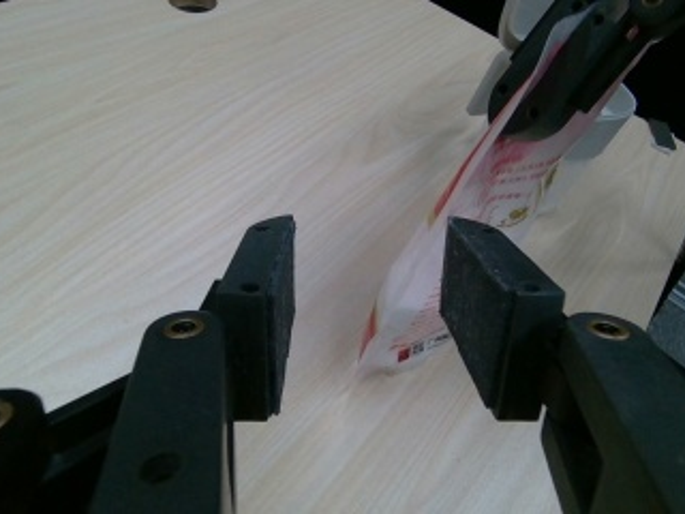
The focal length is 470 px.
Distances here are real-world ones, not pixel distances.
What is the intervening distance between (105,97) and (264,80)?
134mm

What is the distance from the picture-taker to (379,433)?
10.10 inches

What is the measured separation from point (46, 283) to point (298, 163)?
0.19 meters

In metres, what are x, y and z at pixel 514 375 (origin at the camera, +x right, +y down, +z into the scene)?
(0.031, 0.021, 0.083)

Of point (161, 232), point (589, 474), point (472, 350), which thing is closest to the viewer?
point (589, 474)

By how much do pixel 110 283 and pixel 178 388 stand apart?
0.818ft

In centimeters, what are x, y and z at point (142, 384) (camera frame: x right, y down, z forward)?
(-2.6, 1.7, 6.1)

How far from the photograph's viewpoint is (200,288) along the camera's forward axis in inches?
11.38

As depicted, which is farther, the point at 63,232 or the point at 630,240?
the point at 630,240

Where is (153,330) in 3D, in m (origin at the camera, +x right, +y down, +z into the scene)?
(-0.029, 0.011, 0.072)

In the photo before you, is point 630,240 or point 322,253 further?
point 630,240

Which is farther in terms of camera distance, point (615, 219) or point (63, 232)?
point (615, 219)

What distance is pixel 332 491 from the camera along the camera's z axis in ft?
0.77

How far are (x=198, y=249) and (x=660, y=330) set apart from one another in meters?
1.22

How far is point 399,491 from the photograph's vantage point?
241 mm

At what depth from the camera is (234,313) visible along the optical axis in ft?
0.26

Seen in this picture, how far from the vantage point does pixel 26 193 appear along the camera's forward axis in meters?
0.31

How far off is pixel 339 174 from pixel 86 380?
8.83 inches

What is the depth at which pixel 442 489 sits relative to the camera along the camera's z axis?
24.5 centimetres

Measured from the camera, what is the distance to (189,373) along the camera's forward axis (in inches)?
2.48

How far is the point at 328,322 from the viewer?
0.29 metres

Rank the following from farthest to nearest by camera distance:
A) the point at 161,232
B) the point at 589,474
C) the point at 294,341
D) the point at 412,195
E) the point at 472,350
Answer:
the point at 412,195, the point at 161,232, the point at 294,341, the point at 472,350, the point at 589,474

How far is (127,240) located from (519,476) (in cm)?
27.4
